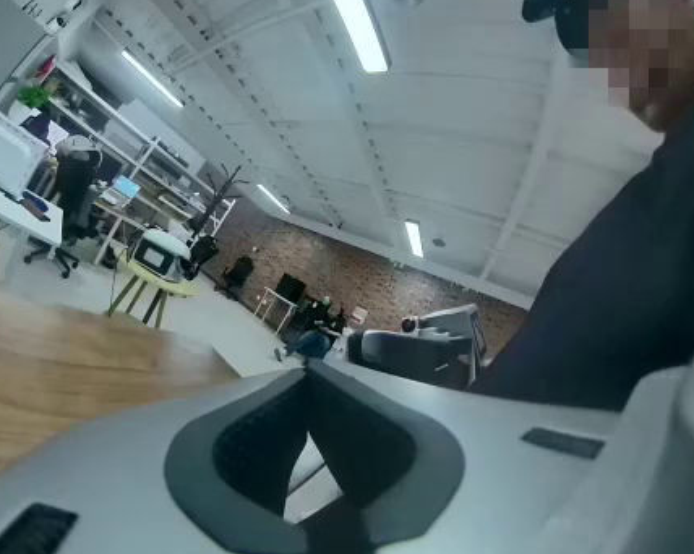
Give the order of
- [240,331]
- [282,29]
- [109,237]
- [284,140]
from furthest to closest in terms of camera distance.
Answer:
[240,331] → [284,140] → [109,237] → [282,29]

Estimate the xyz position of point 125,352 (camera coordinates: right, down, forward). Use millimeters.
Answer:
(-507, 197, 429)

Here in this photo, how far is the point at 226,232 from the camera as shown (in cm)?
664.5

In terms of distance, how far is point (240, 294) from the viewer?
19.240 feet

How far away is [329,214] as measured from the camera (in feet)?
17.38

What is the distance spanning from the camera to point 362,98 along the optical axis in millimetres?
2106

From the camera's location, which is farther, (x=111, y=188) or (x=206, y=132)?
(x=206, y=132)

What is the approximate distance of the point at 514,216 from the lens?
8.622ft

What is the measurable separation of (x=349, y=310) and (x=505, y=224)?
10.948 ft

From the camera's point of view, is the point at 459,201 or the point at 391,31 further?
the point at 459,201

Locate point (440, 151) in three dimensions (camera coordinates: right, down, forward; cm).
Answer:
(105.3, -133.4, 241.5)

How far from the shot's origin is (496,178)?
2402 mm

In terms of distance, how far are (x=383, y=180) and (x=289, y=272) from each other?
340.2 centimetres

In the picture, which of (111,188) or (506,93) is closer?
(506,93)

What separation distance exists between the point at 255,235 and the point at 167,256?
5546mm

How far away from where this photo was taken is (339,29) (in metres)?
1.43

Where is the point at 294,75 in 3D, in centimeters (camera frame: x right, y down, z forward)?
(-51.1, -220.1, 208.8)

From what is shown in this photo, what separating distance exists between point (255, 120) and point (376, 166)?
1.87m

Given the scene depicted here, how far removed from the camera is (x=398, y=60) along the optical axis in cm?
157.2

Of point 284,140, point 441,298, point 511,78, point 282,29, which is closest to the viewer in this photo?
point 511,78

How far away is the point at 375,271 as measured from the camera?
5.37m

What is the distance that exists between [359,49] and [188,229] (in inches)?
151.37

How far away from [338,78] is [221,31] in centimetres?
145.3
